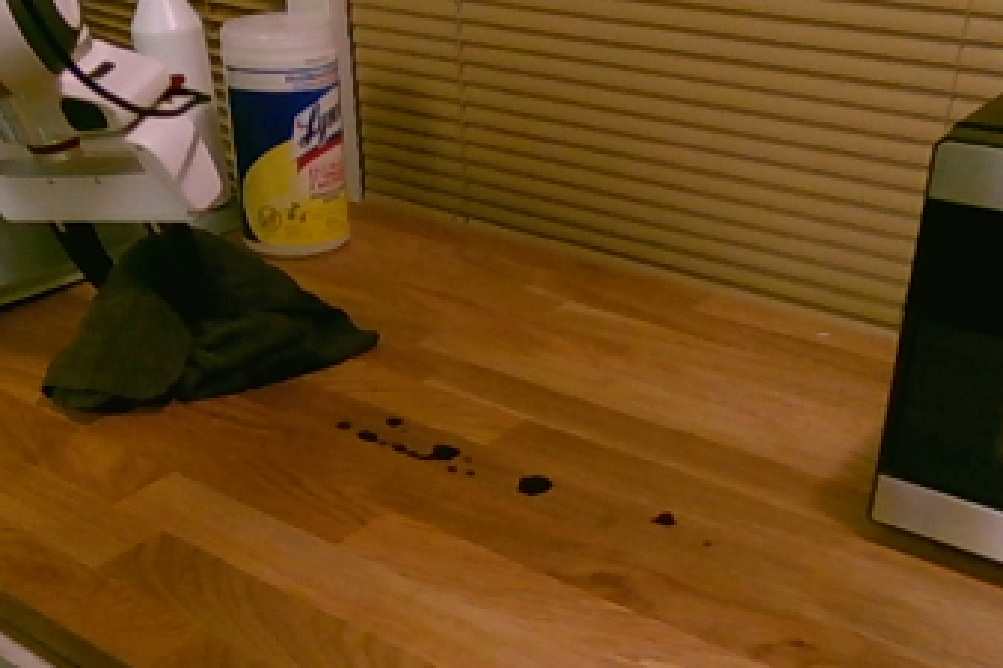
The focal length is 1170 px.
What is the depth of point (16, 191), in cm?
86.9
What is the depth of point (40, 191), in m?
0.859
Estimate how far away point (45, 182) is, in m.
0.849
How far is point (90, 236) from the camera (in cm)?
90.4
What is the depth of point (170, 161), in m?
0.789
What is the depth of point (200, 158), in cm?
81.2
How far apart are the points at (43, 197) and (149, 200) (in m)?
0.102
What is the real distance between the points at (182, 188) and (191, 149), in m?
0.029
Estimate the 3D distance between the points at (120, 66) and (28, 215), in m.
0.162
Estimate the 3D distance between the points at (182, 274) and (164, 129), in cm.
12.1
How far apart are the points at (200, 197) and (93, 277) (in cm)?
15.7
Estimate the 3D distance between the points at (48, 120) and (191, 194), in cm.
10.0
